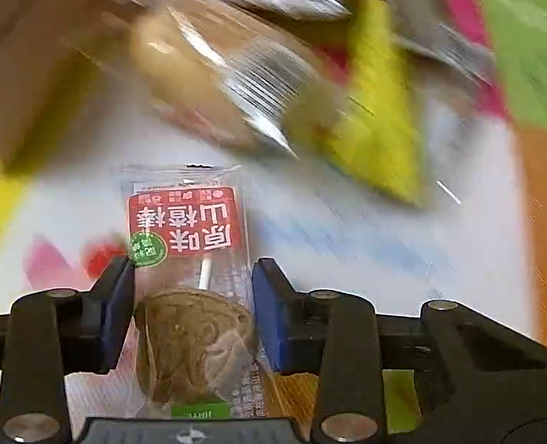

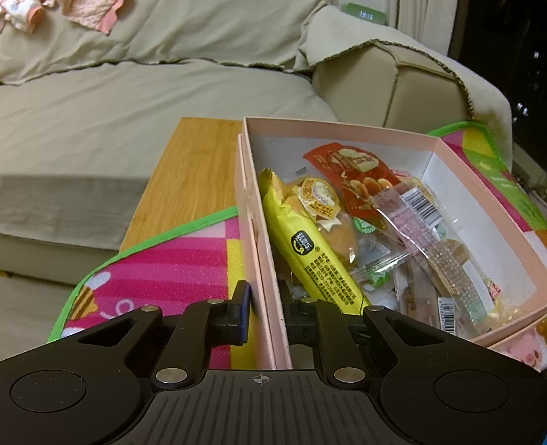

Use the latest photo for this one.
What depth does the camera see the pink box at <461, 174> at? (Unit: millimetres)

238

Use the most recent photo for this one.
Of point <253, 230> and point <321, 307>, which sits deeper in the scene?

point <253, 230>

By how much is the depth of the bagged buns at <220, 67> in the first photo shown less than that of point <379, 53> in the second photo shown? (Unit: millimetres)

215

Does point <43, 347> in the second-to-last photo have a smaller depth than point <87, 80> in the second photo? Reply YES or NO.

YES

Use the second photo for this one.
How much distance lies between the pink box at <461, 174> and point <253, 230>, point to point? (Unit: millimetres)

203

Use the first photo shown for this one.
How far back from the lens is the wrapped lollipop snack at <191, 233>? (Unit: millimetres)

150

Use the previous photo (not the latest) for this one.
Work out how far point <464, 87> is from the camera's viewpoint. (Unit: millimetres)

243

